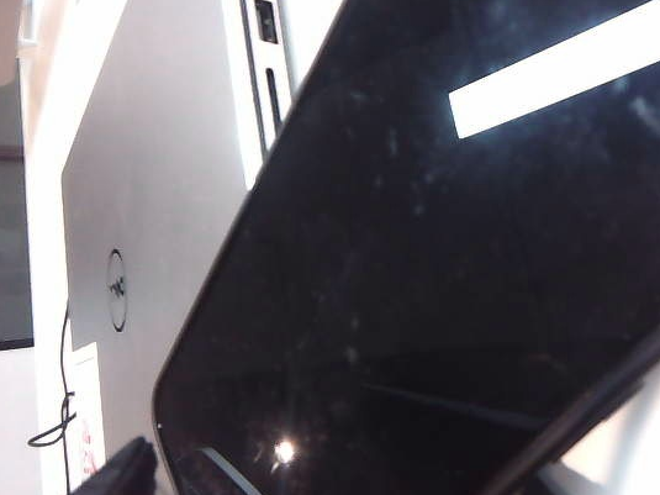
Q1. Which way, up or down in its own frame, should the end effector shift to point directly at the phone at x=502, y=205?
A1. Up.

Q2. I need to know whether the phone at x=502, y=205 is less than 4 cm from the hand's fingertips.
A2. Nope.

